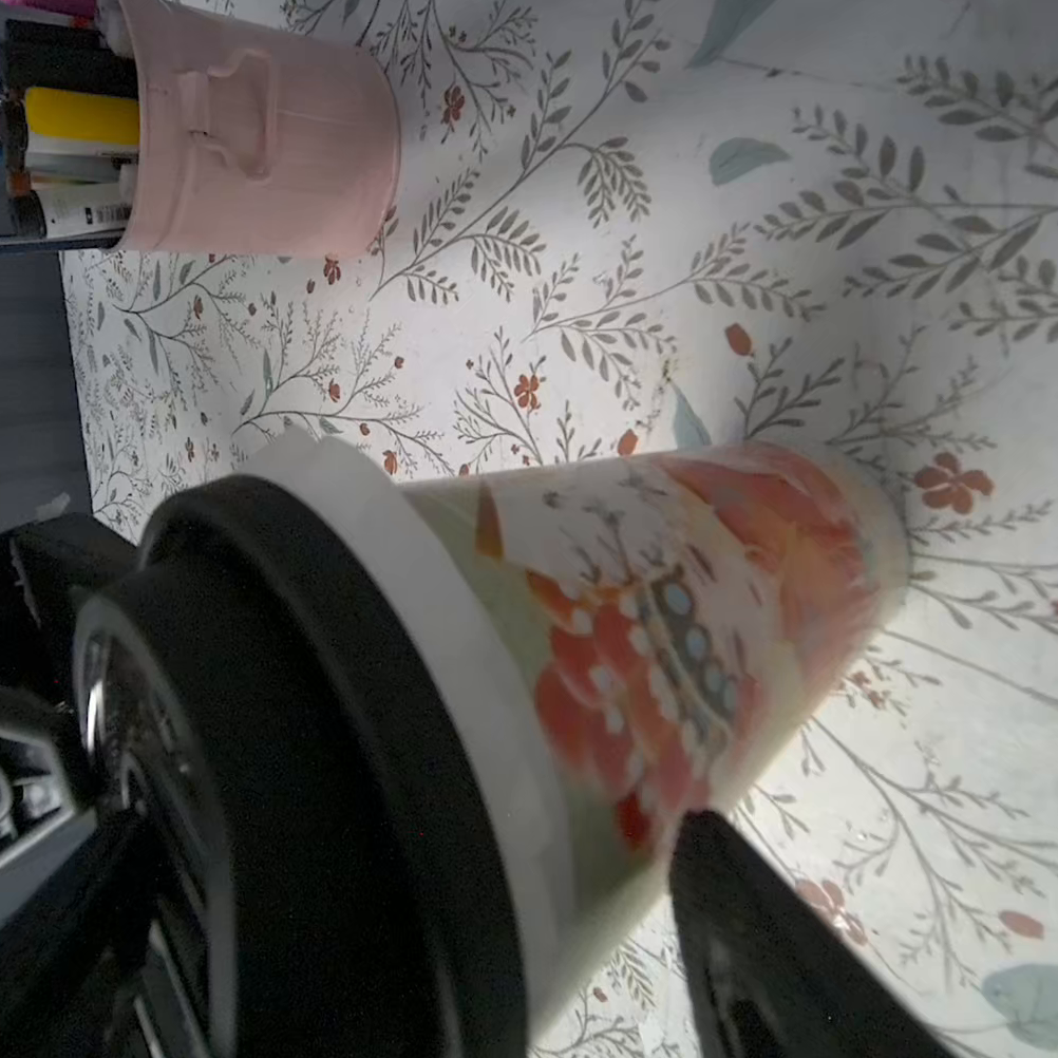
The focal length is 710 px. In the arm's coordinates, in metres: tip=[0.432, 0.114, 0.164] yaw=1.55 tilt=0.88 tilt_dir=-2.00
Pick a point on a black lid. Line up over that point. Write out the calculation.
Black lid: at (322, 762)
Where the gripper would land: (853, 585)
Error right in the image ≈ 0.007 m, after correcting for the viewing angle (in raw pixels, the point is left of the landing spot)
Error up in the image ≈ 0.023 m, after correcting for the viewing angle (in raw pixels, the point is below the landing spot)
Image right, in the arm's axes = (cos(yaw), sin(yaw)) = (cos(1.55), sin(1.55)) = (0.021, 1.000)
Image up, in the arm's axes = (-sin(yaw), cos(yaw)) = (-1.000, 0.021)
Move = error right · image right + error up · image up = 0.007 · (0.021, 1.000) + 0.023 · (-1.000, 0.021) = (-0.023, 0.007) m
New position = tip + move = (0.432, 0.114) + (-0.023, 0.007) = (0.409, 0.121) m
Length of the move = √((-0.023)² + 0.007²) = 0.024 m
Lined up before moving (within 0.02 m)? 0.024 ≥ 0.02, so no
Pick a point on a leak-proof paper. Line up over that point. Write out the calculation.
Leak-proof paper: at (429, 572)
Where the gripper would land: (853, 585)
Error right in the image ≈ 0.004 m
Error up in the image ≈ 0.038 m
Image right, in the arm's axes = (cos(yaw), sin(yaw)) = (cos(1.55), sin(1.55)) = (0.021, 1.000)
Image up, in the arm's axes = (-sin(yaw), cos(yaw)) = (-1.000, 0.021)
Move = error right · image right + error up · image up = 0.004 · (0.021, 1.000) + 0.038 · (-1.000, 0.021) = (-0.038, 0.005) m
New position = tip + move = (0.432, 0.114) + (-0.038, 0.005) = (0.394, 0.119) m
Length of the move = √((-0.038)² + 0.005²) = 0.038 m
Lined up before moving (within 0.02 m)? 0.038 ≥ 0.02, so no
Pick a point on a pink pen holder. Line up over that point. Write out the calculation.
Pink pen holder: at (258, 146)
Where the gripper would land: (853, 585)
Error right in the image ≈ -0.198 m
Error up in the image ≈ 0.131 m
Image right, in the arm's axes = (cos(yaw), sin(yaw)) = (cos(1.55), sin(1.55)) = (0.021, 1.000)
Image up, in the arm's axes = (-sin(yaw), cos(yaw)) = (-1.000, 0.021)
Move = error right · image right + error up · image up = -0.198 · (0.021, 1.000) + 0.131 · (-1.000, 0.021) = (-0.135, -0.195) m
New position = tip + move = (0.432, 0.114) + (-0.135, -0.195) = (0.297, -0.081) m
Length of the move = √((-0.135)² + (-0.195)²) = 0.237 m
Lined up before moving (within 0.02 m)? 0.237 ≥ 0.02, so no
